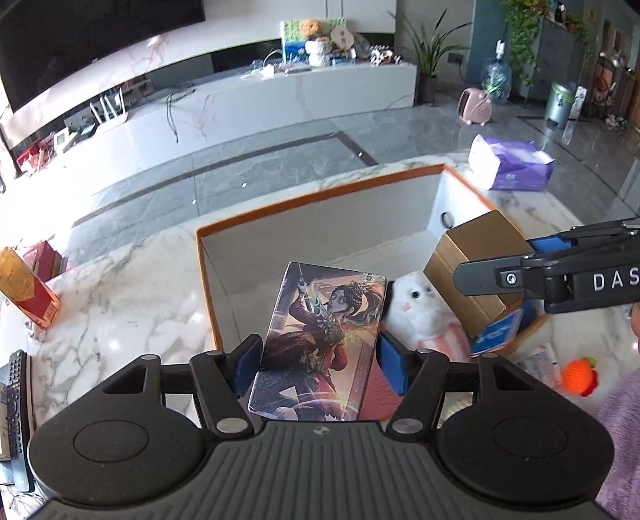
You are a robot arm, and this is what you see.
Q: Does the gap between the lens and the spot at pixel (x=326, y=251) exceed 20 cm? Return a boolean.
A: True
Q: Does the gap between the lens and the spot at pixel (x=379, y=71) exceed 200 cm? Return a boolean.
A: False
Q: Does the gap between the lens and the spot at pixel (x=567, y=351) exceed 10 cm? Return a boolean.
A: True
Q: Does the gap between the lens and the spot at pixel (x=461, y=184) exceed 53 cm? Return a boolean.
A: False
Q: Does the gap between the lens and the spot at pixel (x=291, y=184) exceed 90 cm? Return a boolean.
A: True
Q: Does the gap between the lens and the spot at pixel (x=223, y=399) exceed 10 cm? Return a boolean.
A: False
